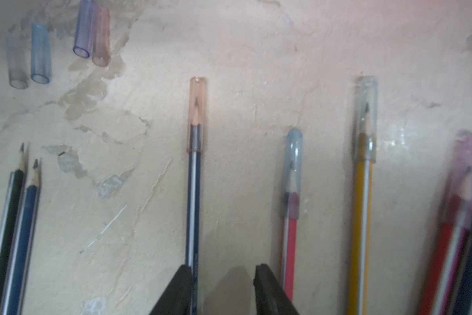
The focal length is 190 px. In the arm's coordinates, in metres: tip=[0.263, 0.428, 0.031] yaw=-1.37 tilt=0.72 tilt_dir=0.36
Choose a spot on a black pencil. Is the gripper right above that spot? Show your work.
Black pencil: at (7, 232)
Spot straight below the gripper: (228, 272)
Offset right in the picture: about -0.146 m
Offset up in the picture: about 0.018 m
Picture right, in the arm's axes = (cos(yaw), sin(yaw)) = (cos(-1.37), sin(-1.37)) = (0.199, -0.980)
Picture up, in the arm's axes = (-sin(yaw), cos(yaw)) = (0.980, 0.199)
Move = offset right * picture right + offset up * picture up = -0.146 * (0.199, -0.980) + 0.018 * (0.980, 0.199) = (-0.011, 0.147) m
New position = tip + move = (0.263, 0.428) + (-0.011, 0.147) = (0.252, 0.575) m
Length of the move = sqrt((-0.011)^2 + 0.147^2) = 0.147 m
Lined up (within 0.02 m)? 0.147 >= 0.02, so no
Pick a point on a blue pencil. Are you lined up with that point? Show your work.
Blue pencil: at (11, 309)
Spot straight below the gripper: (228, 272)
Offset right in the picture: about -0.136 m
Offset up in the picture: about -0.025 m
Picture right, in the arm's axes = (cos(yaw), sin(yaw)) = (cos(-1.37), sin(-1.37)) = (0.199, -0.980)
Picture up, in the arm's axes = (-sin(yaw), cos(yaw)) = (0.980, 0.199)
Move = offset right * picture right + offset up * picture up = -0.136 * (0.199, -0.980) + (-0.025) * (0.980, 0.199) = (-0.052, 0.128) m
New position = tip + move = (0.263, 0.428) + (-0.052, 0.128) = (0.211, 0.556) m
Length of the move = sqrt((-0.052)^2 + 0.128^2) = 0.138 m
Lined up (within 0.02 m)? 0.138 >= 0.02, so no
